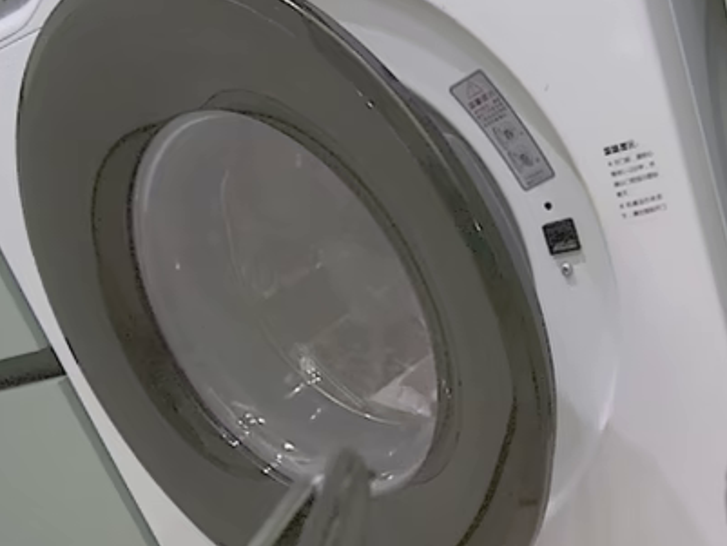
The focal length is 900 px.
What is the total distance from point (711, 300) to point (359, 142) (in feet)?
0.787

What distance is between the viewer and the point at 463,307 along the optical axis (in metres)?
0.553

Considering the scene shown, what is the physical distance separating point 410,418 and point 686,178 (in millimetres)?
302

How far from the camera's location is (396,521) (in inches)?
26.72

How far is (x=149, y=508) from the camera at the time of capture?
89.8 cm

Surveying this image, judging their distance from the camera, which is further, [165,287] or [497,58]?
[165,287]

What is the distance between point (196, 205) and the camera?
0.748m

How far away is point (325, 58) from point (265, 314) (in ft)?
0.948

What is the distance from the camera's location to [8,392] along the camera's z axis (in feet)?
3.049

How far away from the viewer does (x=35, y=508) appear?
991mm

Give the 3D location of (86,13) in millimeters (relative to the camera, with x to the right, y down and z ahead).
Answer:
(-176, -168, 633)

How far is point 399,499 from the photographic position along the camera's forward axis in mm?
675

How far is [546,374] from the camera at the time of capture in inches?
21.73

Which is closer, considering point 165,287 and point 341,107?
point 341,107

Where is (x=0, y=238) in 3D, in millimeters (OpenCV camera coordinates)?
(-304, -27, 834)

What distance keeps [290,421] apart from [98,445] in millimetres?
221

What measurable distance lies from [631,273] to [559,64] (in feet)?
0.456

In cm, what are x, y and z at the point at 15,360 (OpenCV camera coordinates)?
(-32.2, 8.5, 91.2)

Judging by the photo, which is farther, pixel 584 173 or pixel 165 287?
pixel 165 287

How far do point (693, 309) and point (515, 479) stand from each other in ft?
0.536

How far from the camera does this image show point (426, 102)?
0.603 m
